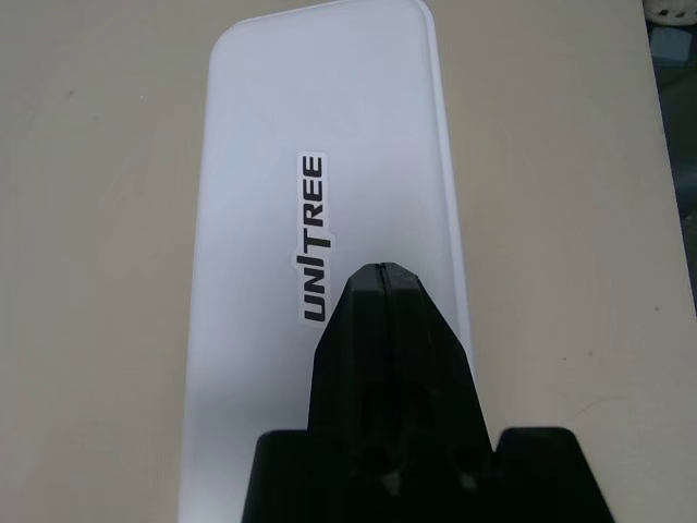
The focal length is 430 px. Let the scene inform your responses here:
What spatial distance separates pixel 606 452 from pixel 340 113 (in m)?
0.13

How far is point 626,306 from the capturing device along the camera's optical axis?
133 mm

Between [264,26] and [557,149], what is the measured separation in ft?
0.37

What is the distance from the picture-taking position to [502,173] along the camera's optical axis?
0.15 meters

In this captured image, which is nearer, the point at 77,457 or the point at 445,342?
the point at 445,342

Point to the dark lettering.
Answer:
(312,240)

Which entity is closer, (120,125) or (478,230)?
(478,230)

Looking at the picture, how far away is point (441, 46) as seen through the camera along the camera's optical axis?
17.2 centimetres

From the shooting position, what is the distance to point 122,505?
0.15 metres

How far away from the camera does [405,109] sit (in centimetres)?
13.8

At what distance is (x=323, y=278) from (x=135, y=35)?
169 mm

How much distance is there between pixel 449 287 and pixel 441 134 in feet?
0.16

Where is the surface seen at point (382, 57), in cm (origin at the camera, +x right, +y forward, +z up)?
(1.1, 14.3, 6.9)

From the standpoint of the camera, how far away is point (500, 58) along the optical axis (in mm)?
165

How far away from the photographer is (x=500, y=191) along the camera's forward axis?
0.15 meters

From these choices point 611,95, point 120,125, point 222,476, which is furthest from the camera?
point 120,125

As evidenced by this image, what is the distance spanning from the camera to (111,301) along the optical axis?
168 millimetres

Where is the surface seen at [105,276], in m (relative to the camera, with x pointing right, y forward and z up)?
(-0.098, 0.172, -0.005)
